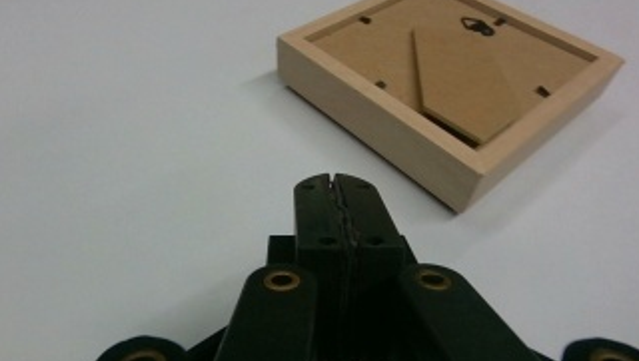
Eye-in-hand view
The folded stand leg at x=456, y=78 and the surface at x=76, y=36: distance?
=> About 22.5 centimeters, straight-line.
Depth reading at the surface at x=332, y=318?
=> That's 7.9 centimeters.
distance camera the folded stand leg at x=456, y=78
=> 20.0 centimeters, roughly.
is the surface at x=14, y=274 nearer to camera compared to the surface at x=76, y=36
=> Yep.
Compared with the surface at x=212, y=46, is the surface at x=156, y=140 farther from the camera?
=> Nope.
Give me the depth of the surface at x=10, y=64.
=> 24.1 centimeters from the camera.
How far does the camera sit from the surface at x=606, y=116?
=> Looks like 23.8 centimeters.
